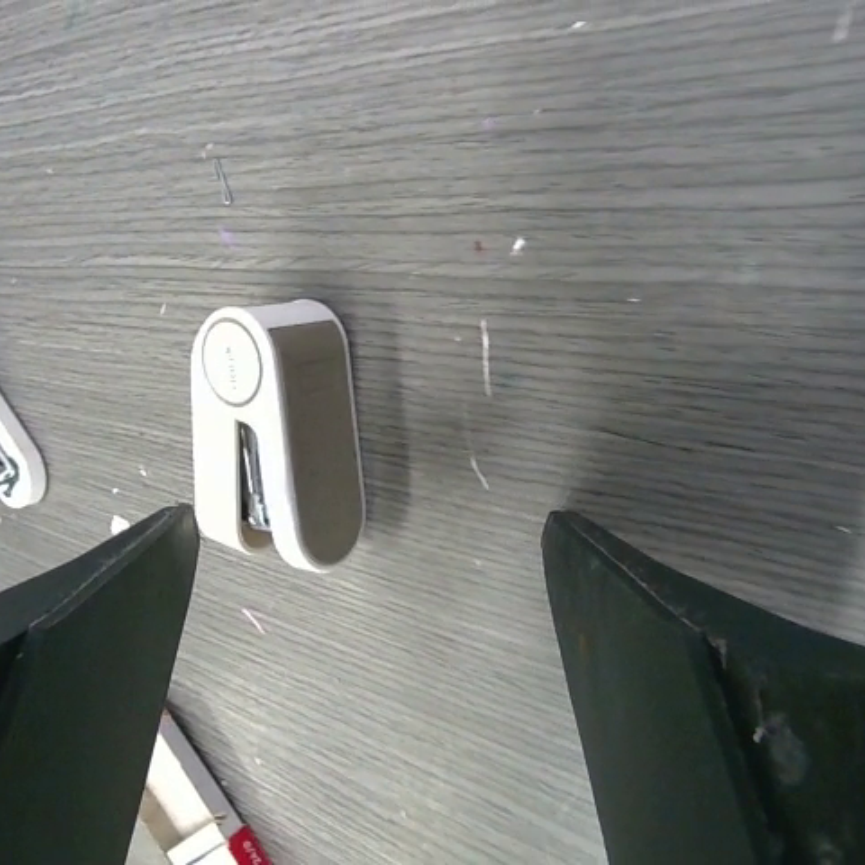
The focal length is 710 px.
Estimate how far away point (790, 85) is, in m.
0.116
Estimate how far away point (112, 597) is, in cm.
10.6
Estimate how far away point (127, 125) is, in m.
0.204
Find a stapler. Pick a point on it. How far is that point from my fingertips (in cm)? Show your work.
Where the fingertips would meet: at (367, 525), depth ~ 14.9 cm
Stapler: at (273, 400), depth ~ 15.7 cm
Forward = object depth - fingertip depth = 15.7 - 14.9 = 0.8 cm
Right of the fingertips ~ -2.1 cm
Down from the fingertips ~ -2.7 cm
Distance = sqrt(forward**2 + right**2 + down**2) = sqrt(0.8**2 + (-2.1)**2 + (-2.7)**2) = 3.5 cm
